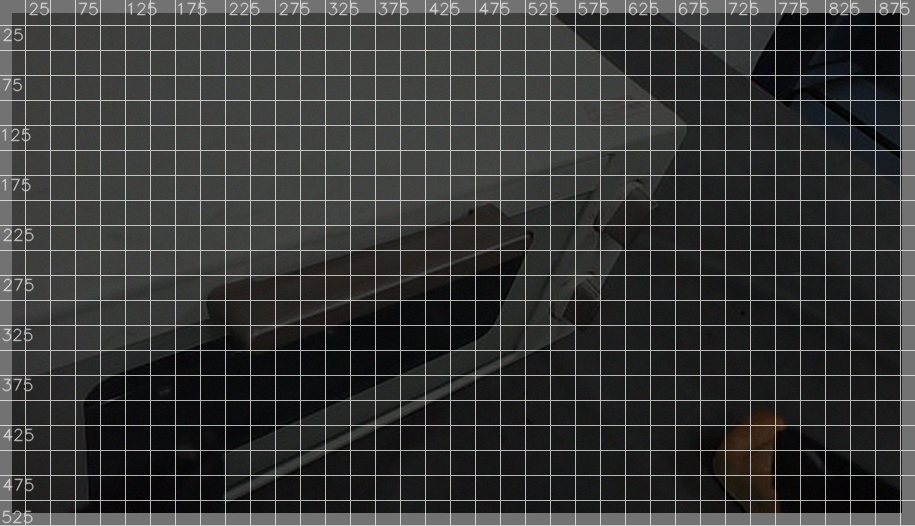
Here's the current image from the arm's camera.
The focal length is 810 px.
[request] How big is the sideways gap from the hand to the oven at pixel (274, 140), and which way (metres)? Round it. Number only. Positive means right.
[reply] -0.09
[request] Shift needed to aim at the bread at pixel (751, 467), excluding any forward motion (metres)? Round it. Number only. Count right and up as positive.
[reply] 0.16, -0.23
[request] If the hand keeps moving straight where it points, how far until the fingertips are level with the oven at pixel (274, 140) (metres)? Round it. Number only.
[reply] 0.22
